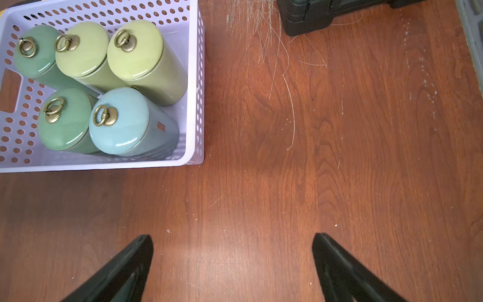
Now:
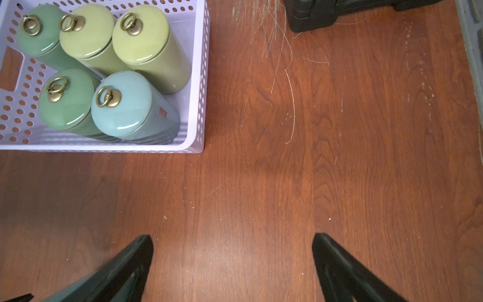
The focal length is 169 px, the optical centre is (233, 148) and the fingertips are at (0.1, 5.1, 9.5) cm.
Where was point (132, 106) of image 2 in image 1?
[129, 123]
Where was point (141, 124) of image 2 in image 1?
[139, 140]
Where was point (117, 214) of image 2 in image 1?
[120, 230]
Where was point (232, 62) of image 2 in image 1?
[228, 69]
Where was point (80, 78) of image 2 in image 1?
[77, 97]
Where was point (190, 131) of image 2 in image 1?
[189, 145]
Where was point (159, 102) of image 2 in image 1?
[156, 116]
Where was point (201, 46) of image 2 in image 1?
[196, 56]
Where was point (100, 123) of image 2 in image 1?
[98, 142]
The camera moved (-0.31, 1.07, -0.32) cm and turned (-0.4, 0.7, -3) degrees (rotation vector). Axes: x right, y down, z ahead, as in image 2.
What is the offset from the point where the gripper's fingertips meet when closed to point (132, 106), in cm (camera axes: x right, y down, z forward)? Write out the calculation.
Same point in image 1: (129, 123)
Lens distortion: small, but non-square pixels can throw off triangulation
Estimated depth ≈ 19.2 cm
Right of the camera ≈ -11.5 cm
Down from the camera ≈ -4.5 cm
From the fingertips = (right, down, depth) - fingertips = (-11.5, -4.5, 19.2) - (0.1, 5.1, 9.5) = (-11.6, -9.6, 9.7) cm
Would closing now pinch that exact spot? no
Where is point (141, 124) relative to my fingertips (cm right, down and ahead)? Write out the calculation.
Same point in image 1: (139, 140)
Lens distortion: small, but non-square pixels can throw off triangulation
Estimated depth ≈ 19.7 cm
Right of the camera ≈ -10.8 cm
Down from the camera ≈ -2.6 cm
From the fingertips = (right, down, depth) - fingertips = (-10.8, -2.6, 19.7) - (0.1, 5.1, 9.5) = (-10.9, -7.7, 10.2) cm
Would closing now pinch that exact spot? no
